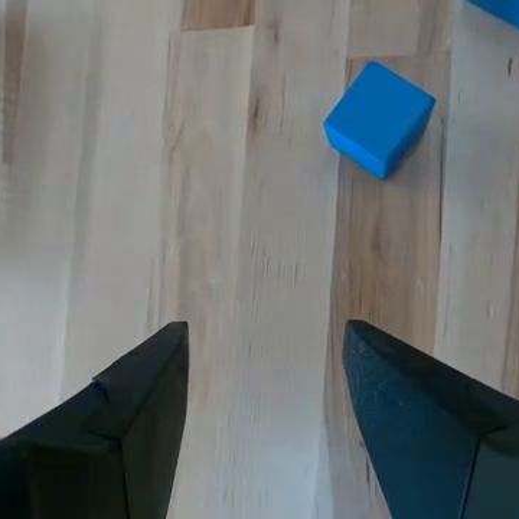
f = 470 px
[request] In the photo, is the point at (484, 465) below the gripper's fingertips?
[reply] yes
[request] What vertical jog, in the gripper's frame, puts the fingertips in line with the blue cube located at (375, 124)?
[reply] up by 4.5 cm
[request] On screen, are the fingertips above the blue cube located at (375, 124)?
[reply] no
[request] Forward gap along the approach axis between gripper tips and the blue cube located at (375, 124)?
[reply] about 8.7 cm
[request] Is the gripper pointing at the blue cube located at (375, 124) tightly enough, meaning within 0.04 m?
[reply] no
